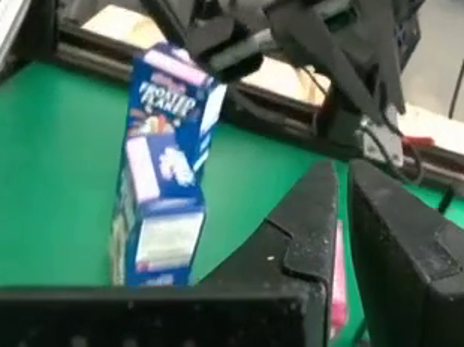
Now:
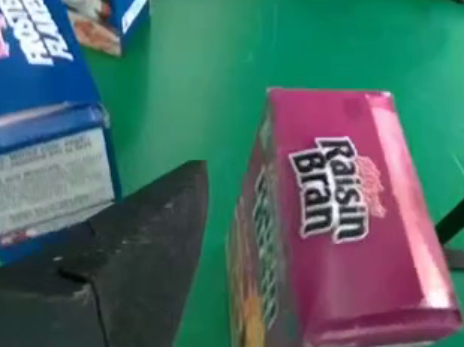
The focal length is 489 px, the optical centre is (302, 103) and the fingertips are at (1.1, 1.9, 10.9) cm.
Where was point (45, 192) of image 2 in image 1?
[168, 241]
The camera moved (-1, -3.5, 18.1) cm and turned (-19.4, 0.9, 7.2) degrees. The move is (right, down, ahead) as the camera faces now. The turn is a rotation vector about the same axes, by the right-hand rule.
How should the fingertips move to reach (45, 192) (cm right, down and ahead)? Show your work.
In image 1: (168, 241)
Lens distortion: small
Without the rotation = (168, 241) rotated by (19.4, -0.9, -7.2) degrees = (173, 88)
Shift in x = 173 - 45 = 128 px
Pixels from centre = 173 - 302 = -129 px
Depth = (focal length * move right - pixels from centre * move ahead) / shift = (489 * (-1) - (-129) * 18.1) / 128 = (-489 - (-2334.9)) / 128 = 1845.9 / 128 = 14.4 cm
Right of the camera = (x - centre x) * depth / focal length = (45 - 302) * 14.4 / 489 = -7.6 cm
Down from the camera = (y - centre y) * depth / focal length = (192 - 103) * 14.4 / 489 = 2.6 cm
Offset = (right, down, depth) - fingertips = (-7.6, 2.6, 14.4) - (1.1, 1.9, 10.9) = (-8.7, 0.7, 3.5) cm
Would the fingertips close on that exact spot? no
